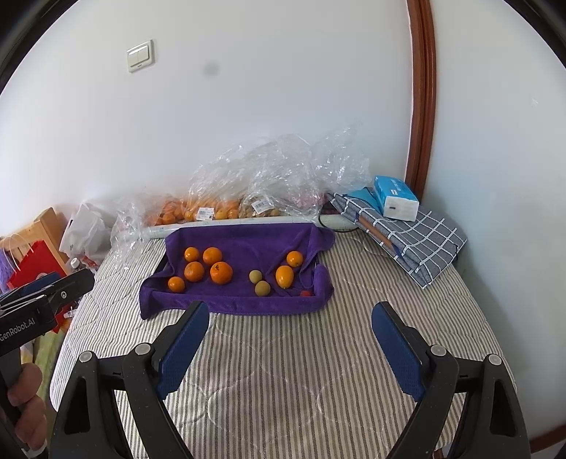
camera depth of the tissue pack located at (396,202): 0.468 m
camera range to point (458,153): 0.430 m
camera range to the purple towel located at (246,238): 0.508 m
point (400,150) distance from lens: 0.616 m
camera depth of point (377,373): 0.248 m
farther from camera (point (410,69) vs point (265,335)): Point (410,69)
point (263,349) depth value: 0.302 m
